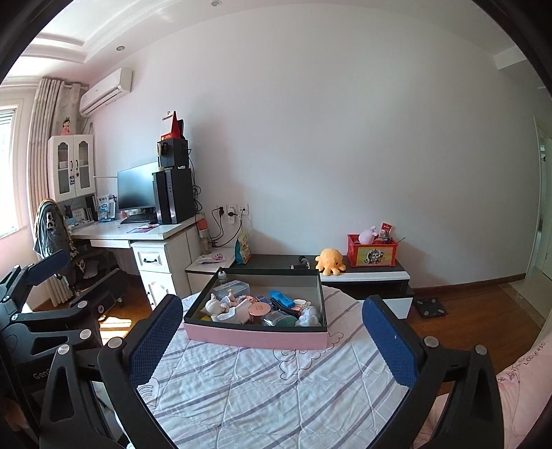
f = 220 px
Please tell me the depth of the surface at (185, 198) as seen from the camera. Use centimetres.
Approximately 143.0 centimetres

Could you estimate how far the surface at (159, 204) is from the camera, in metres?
Approximately 1.293 metres

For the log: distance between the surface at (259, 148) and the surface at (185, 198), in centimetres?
Approximately 63.9 centimetres

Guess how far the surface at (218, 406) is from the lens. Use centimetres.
Approximately 22.7 centimetres

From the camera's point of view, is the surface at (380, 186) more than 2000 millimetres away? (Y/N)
N

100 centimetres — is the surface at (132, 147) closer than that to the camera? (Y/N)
N

